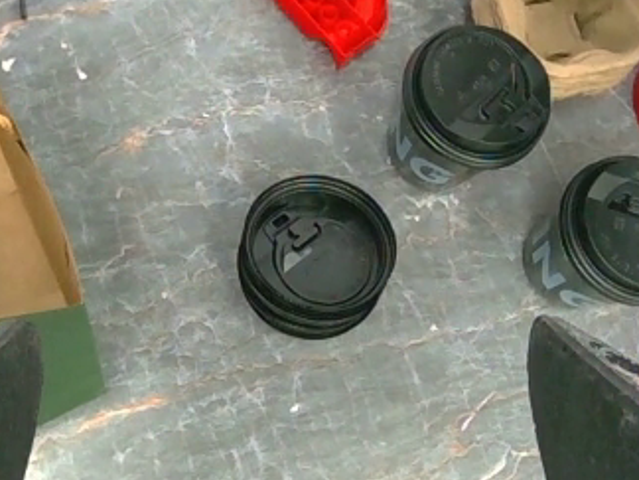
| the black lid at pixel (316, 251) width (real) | 9.0 cm |
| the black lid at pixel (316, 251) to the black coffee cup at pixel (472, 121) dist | 11.9 cm |
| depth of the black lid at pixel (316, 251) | 51.7 cm |
